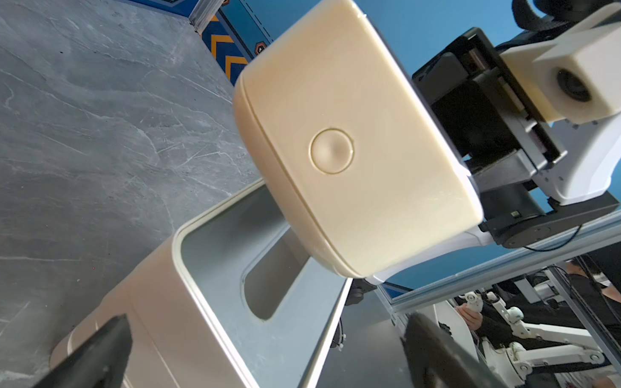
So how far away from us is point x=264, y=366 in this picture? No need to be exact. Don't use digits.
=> one hundred seventy-one millimetres
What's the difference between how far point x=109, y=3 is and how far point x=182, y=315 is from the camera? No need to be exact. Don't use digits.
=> three hundred seventy-nine millimetres
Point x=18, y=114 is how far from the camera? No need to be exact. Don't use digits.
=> three hundred sixteen millimetres
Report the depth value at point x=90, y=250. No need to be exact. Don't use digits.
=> three hundred twenty-two millimetres
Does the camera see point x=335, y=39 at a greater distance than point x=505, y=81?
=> nope
